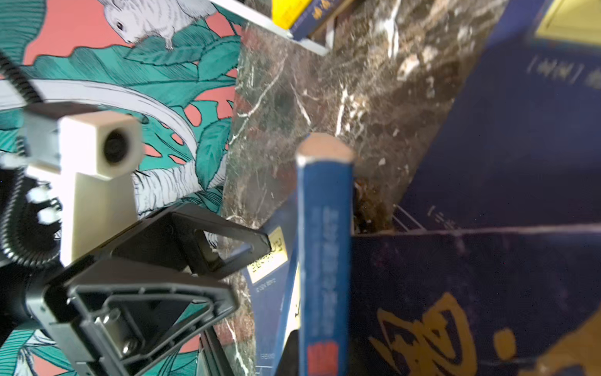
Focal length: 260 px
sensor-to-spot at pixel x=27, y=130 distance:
14.7 cm
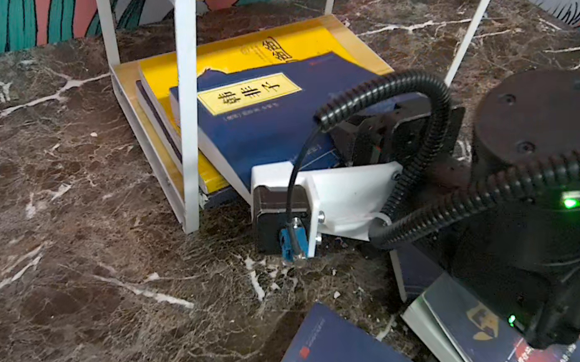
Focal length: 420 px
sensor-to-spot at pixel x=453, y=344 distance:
28.8 cm
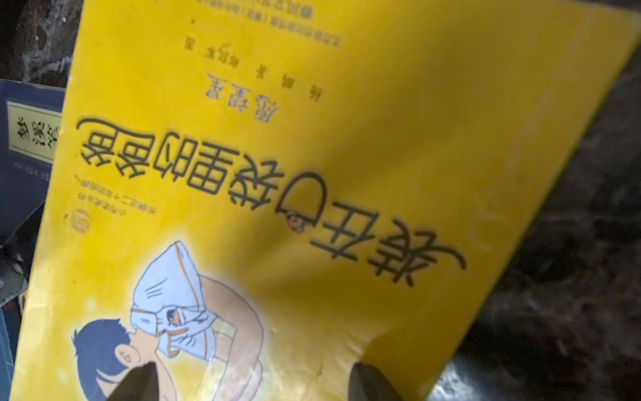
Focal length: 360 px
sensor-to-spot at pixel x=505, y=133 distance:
8.4 cm
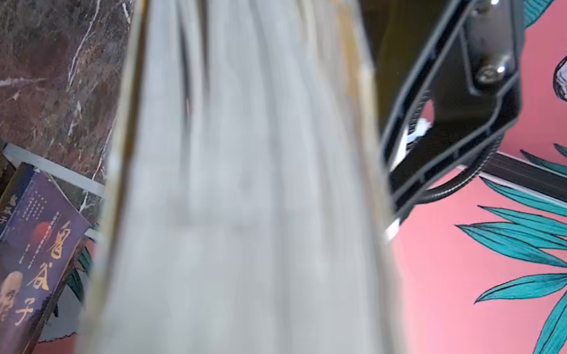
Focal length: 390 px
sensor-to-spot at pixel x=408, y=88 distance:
11.0 cm
